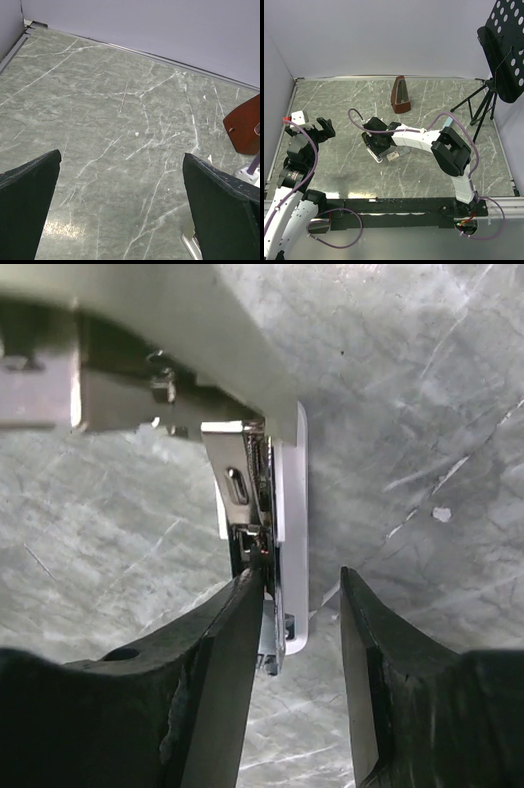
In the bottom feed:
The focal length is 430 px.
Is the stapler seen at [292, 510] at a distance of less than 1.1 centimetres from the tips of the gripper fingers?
No.
